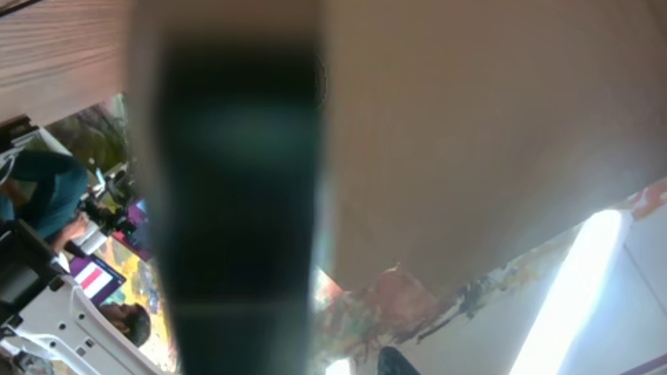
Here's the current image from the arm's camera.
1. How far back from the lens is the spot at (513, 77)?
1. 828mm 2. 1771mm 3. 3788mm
1.
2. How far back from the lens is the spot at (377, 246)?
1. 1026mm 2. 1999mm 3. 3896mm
1.
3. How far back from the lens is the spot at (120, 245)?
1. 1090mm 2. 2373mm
2.
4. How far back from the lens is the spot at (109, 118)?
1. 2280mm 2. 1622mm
1.
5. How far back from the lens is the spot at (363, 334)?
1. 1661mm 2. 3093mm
2.
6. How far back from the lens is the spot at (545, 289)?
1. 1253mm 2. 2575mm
2.
